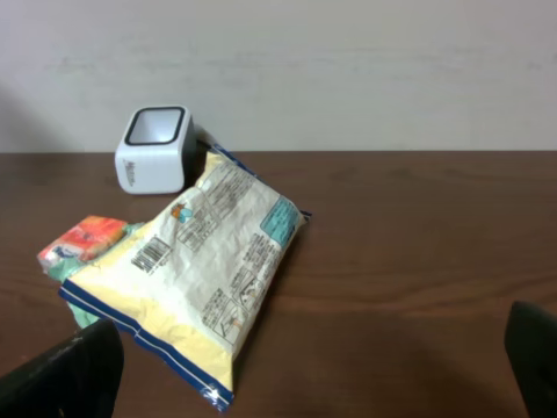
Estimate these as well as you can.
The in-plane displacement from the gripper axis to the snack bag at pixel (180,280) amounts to 3.4 inches to the left and 3.2 inches down.
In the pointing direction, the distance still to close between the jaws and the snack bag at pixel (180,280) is 5.6 inches.
